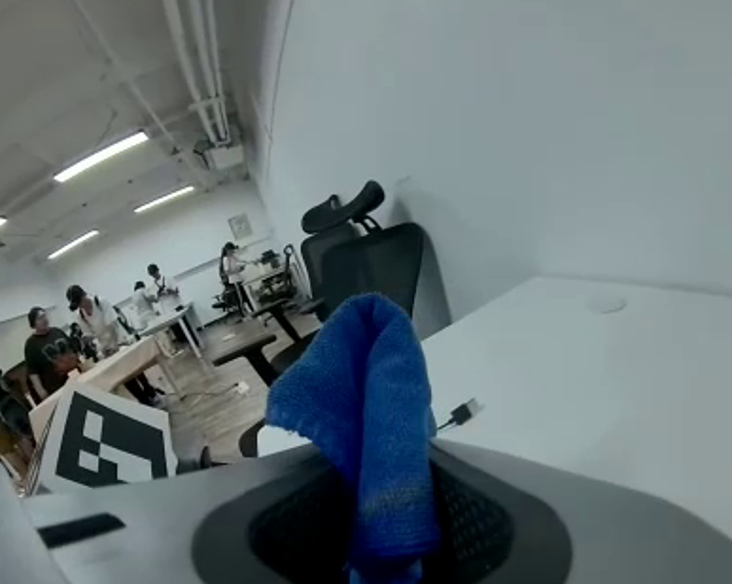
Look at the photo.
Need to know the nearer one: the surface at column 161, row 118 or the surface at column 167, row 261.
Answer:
The surface at column 161, row 118
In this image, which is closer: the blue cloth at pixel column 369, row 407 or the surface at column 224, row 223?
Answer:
The blue cloth at pixel column 369, row 407
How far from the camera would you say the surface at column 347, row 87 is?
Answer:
Roughly 93.9 cm
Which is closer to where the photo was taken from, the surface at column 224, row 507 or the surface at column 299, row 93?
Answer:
The surface at column 224, row 507
